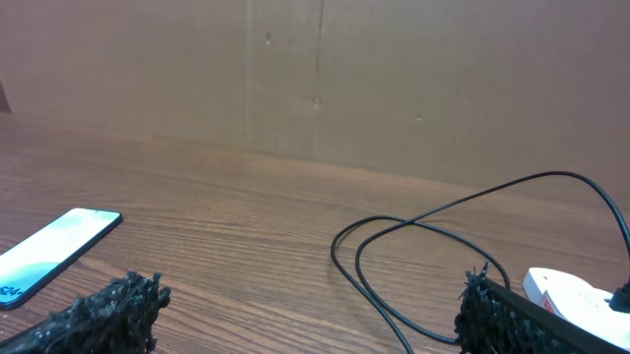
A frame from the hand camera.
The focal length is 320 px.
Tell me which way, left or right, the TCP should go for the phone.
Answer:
Left.
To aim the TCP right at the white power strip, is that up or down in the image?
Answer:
Down.
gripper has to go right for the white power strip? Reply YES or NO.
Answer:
YES.
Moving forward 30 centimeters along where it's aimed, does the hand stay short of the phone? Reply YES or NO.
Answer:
NO.
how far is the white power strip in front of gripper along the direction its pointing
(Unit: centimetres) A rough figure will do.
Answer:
15 centimeters.
